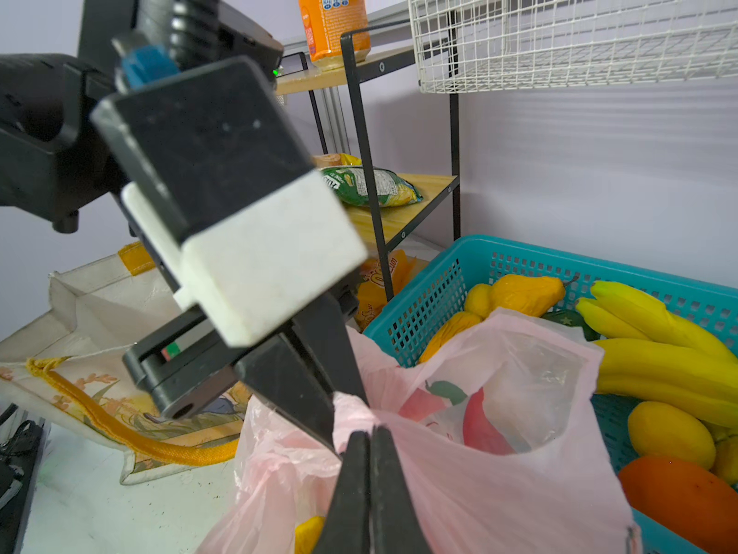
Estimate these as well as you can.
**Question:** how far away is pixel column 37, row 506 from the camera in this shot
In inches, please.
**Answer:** 15.4 in

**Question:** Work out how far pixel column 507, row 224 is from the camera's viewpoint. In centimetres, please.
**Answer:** 52.5 cm

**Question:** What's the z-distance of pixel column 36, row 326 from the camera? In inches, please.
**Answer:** 11.5 in

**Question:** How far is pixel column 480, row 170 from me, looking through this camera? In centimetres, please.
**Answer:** 52.2 cm

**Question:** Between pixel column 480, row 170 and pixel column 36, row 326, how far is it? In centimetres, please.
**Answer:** 59.2 cm

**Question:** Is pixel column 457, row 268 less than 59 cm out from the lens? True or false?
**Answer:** true

